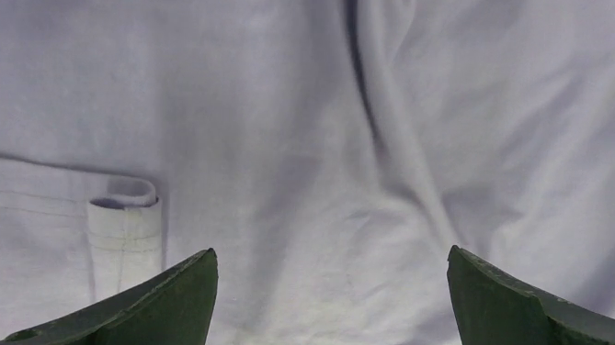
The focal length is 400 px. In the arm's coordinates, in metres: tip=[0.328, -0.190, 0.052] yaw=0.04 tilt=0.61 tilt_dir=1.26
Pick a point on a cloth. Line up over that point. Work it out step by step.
Cloth: at (357, 128)
Going straight down, the gripper lands at: (312, 221)
Offset right in the image ≈ 0.022 m
Offset up in the image ≈ 0.044 m
Image right, in the arm's axes = (cos(yaw), sin(yaw)) = (cos(0.04), sin(0.04)) = (0.999, 0.040)
Image up, in the arm's axes = (-sin(yaw), cos(yaw)) = (-0.040, 0.999)
Move = offset right × image right + offset up × image up = 0.022 × (0.999, 0.040) + 0.044 × (-0.040, 0.999) = (0.020, 0.045) m
Goal = tip + move = (0.328, -0.190) + (0.020, 0.045) = (0.348, -0.145) m
Distance to move = √(0.020² + 0.045²) = 0.049 m
Lined up already (within 0.02 m)? 0.049 ≥ 0.02, so no
